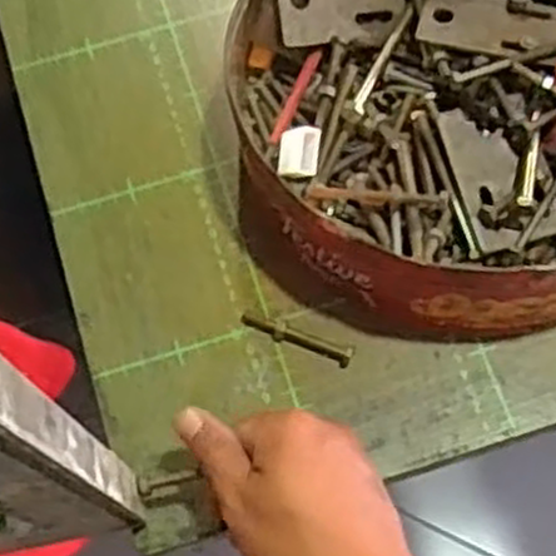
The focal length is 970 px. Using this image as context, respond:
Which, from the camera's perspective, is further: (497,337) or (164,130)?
(164,130)

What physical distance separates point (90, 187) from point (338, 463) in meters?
0.233

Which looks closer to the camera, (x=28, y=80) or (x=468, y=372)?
(x=468, y=372)

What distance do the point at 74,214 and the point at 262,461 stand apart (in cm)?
20.3

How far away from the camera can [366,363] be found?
0.505 meters

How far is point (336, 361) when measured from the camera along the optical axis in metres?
0.506

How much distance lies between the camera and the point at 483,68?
0.519 m

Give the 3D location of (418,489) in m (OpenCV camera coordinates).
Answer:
(0.197, 0.294, 1.323)

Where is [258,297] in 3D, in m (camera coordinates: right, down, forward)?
(-0.010, 0.011, 0.521)

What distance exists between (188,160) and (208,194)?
26mm

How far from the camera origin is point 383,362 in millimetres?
504

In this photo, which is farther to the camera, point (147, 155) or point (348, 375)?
point (147, 155)

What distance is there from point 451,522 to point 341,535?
3.272ft

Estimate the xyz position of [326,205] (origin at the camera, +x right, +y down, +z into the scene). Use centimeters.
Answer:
(2.6, -3.8, 52.6)

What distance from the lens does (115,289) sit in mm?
532

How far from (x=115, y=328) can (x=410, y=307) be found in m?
0.158

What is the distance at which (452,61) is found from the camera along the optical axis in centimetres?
53.1

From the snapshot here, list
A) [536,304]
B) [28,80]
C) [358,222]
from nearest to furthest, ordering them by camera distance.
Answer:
[536,304] < [358,222] < [28,80]

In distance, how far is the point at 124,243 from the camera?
0.542 m

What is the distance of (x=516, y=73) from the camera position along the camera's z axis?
1.715ft

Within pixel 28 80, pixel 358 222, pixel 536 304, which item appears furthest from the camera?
pixel 28 80

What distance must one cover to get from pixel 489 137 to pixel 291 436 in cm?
20.4

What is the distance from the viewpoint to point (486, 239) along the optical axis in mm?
502
